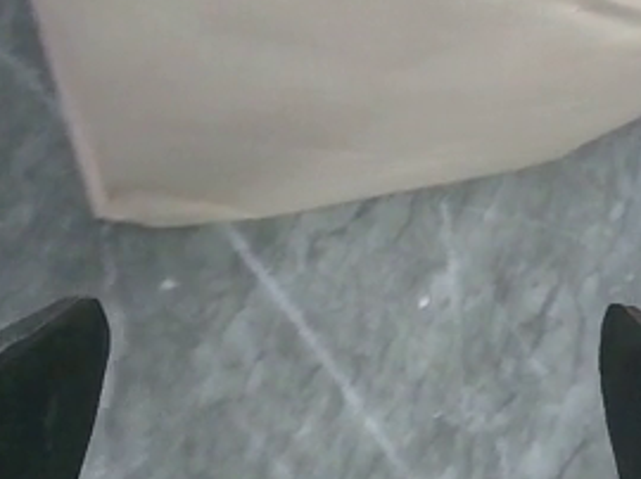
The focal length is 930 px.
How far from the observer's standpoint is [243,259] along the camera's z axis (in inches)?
15.74

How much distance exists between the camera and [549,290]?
1.338ft

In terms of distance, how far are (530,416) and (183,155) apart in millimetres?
189

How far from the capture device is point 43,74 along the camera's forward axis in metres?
0.412

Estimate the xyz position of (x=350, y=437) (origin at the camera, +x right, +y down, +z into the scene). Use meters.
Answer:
(0.013, 0.082, 0.386)

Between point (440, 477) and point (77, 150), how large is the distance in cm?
20.0

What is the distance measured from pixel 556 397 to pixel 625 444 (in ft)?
0.893

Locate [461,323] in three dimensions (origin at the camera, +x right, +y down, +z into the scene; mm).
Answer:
(61, 36, 401)

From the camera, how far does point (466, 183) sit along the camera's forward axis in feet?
1.367

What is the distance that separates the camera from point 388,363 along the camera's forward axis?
395 mm

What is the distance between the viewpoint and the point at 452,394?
39.4 centimetres

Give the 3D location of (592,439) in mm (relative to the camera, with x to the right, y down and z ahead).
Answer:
(117, 86, 394)

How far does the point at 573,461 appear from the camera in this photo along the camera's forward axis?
39.1cm

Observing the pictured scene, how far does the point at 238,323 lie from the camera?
0.394 meters

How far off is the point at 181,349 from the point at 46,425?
260 millimetres

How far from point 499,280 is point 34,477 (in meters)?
0.304

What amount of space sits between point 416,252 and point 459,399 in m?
0.066

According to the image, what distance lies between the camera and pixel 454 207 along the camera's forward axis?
41.3 cm
